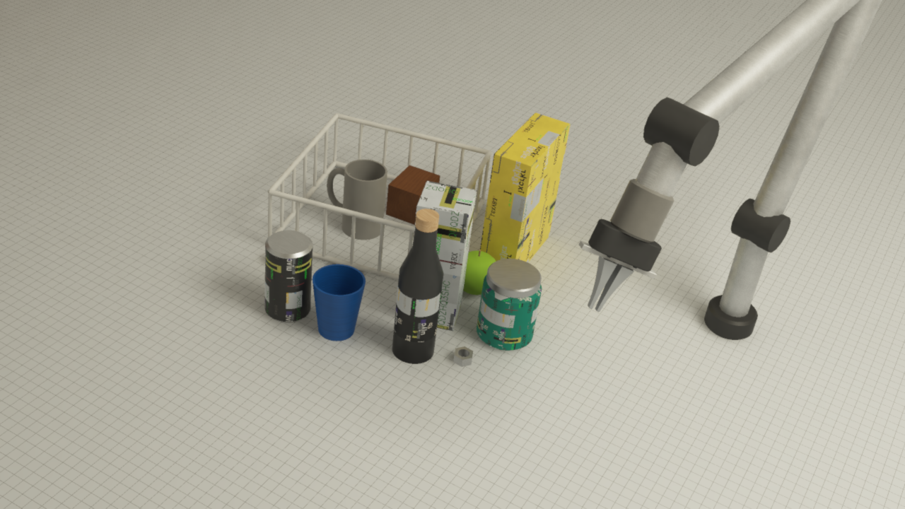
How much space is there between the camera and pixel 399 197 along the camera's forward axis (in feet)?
5.87

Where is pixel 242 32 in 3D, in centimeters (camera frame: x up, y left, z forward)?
(47.4, 44.8, 232.9)

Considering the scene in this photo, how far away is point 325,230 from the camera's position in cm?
166.1

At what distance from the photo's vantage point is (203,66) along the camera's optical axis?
86.05 inches

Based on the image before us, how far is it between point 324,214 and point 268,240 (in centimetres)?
14.7

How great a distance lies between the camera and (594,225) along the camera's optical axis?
6.102 feet

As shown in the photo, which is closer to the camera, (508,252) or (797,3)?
(508,252)

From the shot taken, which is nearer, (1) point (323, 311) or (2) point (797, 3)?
(1) point (323, 311)

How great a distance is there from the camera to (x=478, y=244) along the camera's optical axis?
5.825ft

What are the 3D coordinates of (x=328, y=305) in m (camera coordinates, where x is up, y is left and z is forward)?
(-0.070, 0.171, 1.498)

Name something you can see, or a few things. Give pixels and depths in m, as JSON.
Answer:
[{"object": "cup", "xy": [337, 307], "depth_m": 1.499}, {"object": "bottle", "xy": [418, 294], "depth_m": 1.451}]

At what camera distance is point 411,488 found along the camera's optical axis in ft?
4.38

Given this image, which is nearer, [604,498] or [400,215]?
[604,498]

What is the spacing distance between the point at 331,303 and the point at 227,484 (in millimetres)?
298

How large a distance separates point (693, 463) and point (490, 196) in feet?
1.61

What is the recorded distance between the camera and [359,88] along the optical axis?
2.18 meters

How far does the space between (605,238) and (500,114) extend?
964 mm

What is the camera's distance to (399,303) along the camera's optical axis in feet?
4.85
